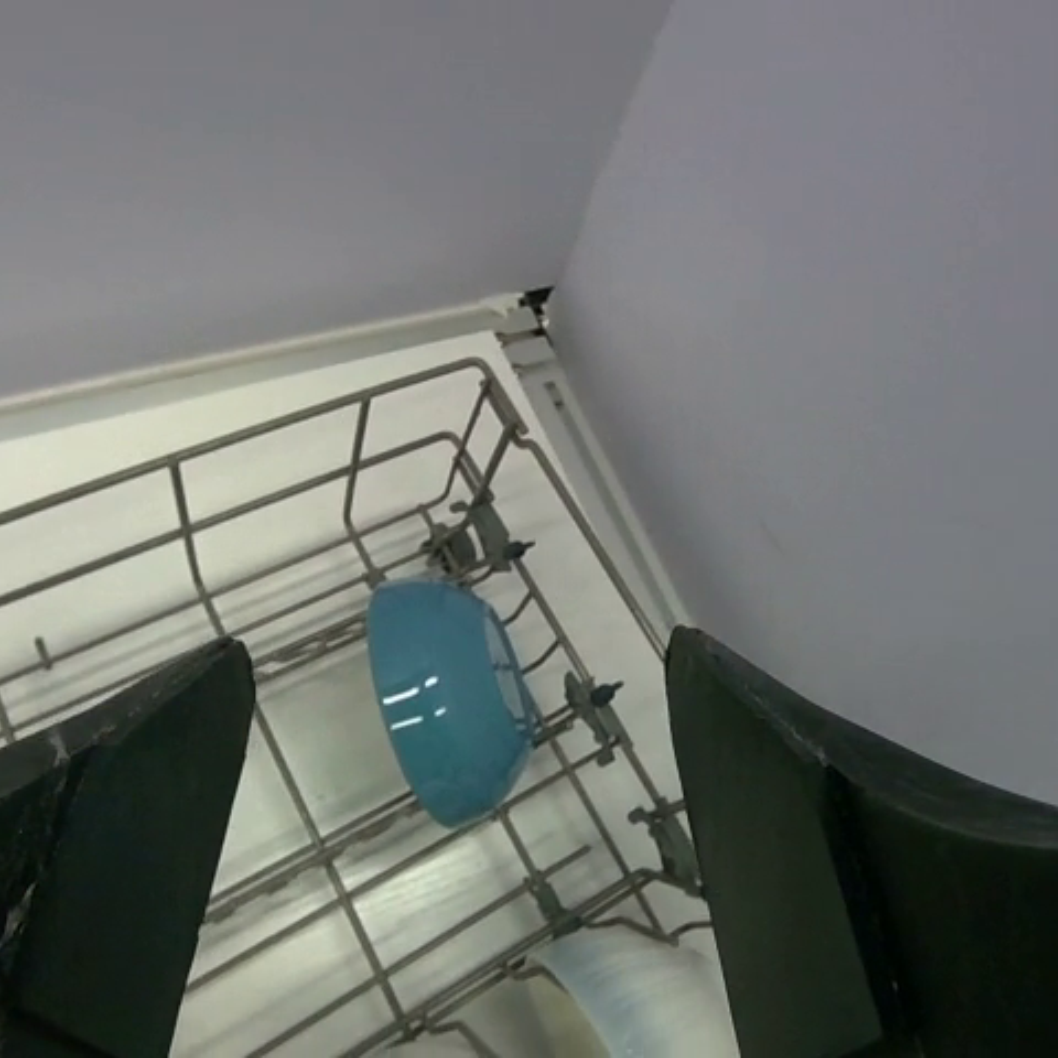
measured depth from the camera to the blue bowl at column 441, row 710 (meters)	0.35
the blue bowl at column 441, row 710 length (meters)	0.11
